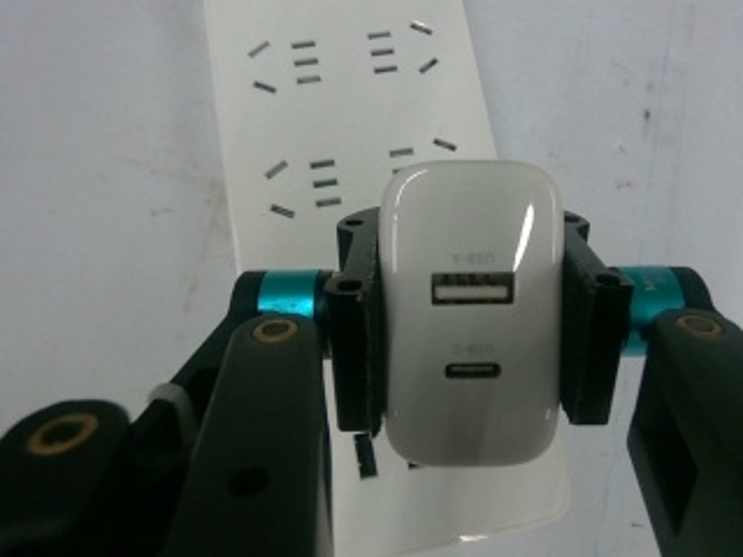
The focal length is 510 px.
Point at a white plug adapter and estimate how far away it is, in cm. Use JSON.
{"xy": [470, 214], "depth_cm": 9.5}
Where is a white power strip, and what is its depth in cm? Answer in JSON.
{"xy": [347, 77], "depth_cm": 16.4}
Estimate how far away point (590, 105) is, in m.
0.202
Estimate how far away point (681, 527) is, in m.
0.066
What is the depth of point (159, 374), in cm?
17.2
